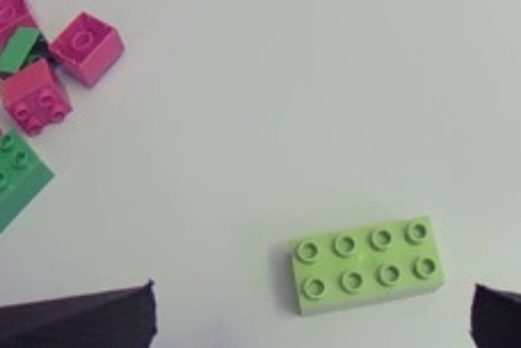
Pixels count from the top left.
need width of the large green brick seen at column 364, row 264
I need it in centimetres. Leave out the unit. 3.3
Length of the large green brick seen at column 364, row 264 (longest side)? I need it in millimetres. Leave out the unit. 62
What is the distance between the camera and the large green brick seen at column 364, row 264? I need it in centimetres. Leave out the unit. 21.6
